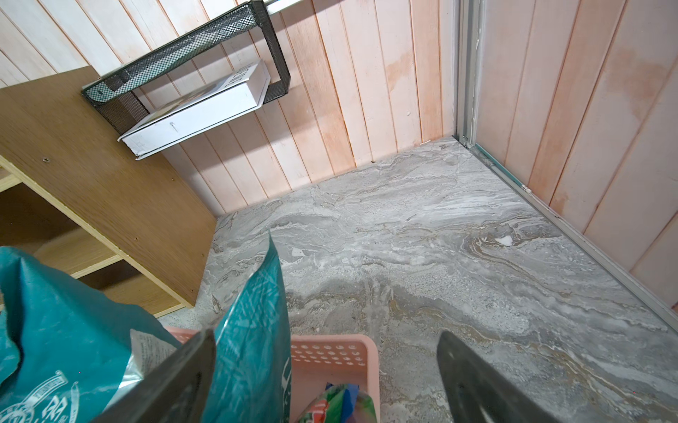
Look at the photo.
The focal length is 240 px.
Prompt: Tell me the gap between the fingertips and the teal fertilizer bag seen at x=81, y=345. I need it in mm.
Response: I estimate 227 mm.

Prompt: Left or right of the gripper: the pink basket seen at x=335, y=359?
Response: Hmm, right.

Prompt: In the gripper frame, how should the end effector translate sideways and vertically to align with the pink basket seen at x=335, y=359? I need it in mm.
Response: You'd move 11 mm to the right and 199 mm down.

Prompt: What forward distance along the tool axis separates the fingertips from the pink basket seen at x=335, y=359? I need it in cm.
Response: 12.3 cm along the approach axis.

